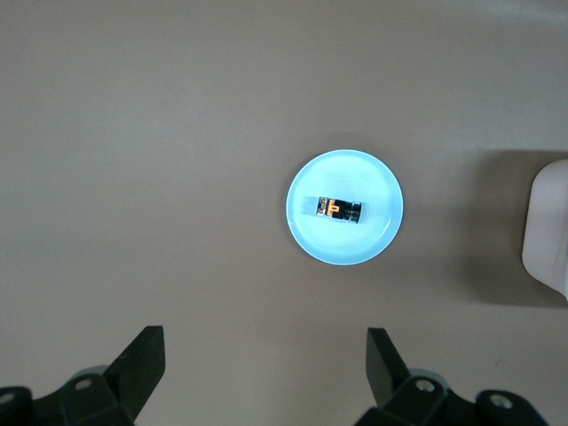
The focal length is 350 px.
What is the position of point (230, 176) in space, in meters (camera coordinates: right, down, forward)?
(-0.094, -0.068, 0.572)

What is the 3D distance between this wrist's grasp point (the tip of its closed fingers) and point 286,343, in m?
0.471

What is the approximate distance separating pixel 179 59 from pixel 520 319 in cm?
71.6

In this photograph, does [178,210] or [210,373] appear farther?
[210,373]

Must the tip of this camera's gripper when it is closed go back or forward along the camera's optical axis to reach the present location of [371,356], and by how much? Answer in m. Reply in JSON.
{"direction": "back", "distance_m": 0.019}

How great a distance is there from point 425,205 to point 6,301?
75.8 centimetres

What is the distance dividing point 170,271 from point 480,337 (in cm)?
55.0

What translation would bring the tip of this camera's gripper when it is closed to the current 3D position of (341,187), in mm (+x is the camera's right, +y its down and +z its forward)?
(99, -110, 397)

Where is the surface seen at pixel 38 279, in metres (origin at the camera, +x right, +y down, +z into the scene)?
(-0.445, 0.112, 0.611)

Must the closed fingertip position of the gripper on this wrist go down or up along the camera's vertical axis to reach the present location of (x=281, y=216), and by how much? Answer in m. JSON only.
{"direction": "up", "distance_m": 0.062}

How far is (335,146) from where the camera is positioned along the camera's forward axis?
0.559m

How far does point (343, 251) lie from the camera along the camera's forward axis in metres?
0.574

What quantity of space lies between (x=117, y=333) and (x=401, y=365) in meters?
0.628

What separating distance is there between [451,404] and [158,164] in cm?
56.1

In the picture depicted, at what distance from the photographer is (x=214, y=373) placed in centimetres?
62.1

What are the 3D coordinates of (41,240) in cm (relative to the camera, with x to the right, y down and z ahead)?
(-43.3, 4.1, 60.1)

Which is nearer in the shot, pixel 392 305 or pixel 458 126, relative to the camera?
pixel 458 126

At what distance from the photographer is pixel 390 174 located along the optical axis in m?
0.543

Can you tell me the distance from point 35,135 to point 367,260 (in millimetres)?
600

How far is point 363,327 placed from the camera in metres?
0.597

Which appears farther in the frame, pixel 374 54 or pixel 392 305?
pixel 392 305

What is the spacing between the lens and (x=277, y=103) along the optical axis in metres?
0.553

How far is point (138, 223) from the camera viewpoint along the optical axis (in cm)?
58.9

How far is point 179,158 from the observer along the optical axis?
0.571 metres

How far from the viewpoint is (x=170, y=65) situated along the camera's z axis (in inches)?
21.75
